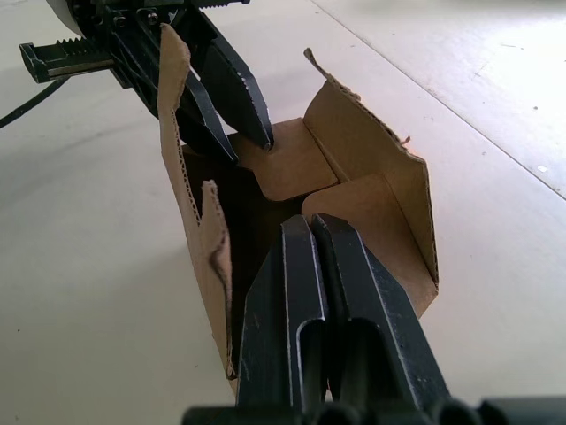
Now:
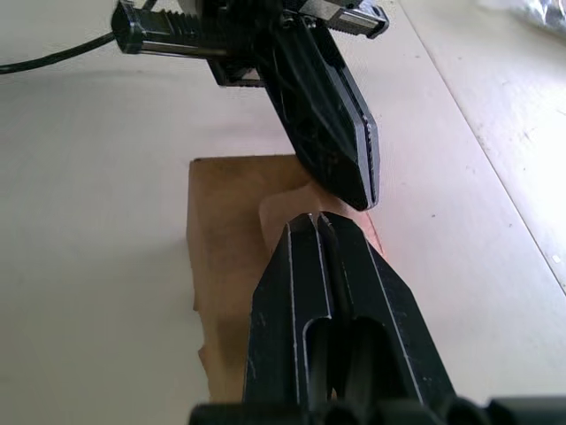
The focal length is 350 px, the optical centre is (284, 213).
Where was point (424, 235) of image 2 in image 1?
hidden
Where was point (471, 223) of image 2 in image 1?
[443, 163]
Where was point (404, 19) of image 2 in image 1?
[331, 21]
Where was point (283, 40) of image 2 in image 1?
moved
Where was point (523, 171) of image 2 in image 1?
[483, 104]
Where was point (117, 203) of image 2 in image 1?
[98, 238]
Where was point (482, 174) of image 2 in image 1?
[442, 119]
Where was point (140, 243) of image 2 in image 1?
[123, 265]
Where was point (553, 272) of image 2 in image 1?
[542, 181]
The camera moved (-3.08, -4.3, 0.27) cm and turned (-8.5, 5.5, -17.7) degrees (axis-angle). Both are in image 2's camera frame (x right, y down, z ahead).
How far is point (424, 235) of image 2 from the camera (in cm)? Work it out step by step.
In image 1: hidden, so can't triangulate
Estimated depth ~ 21.5 cm
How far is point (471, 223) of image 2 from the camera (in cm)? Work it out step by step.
In image 1: (443, 163)
Lens distortion: small
Without the rotation = (443, 163) rotated by (8.5, -5.5, 17.7) degrees = (423, 158)
Shift in y = 158 - 223 = -65 px
Pixels from centre = 158 - 213 = -55 px
Depth = (focal length * move down - pixels from centre * move ahead) / shift = (350 * (-4.3) - (-55) * 0.27) / (-65) = (-1505 - (-14.85)) / (-65) = -1490.15 / (-65) = 22.9 cm
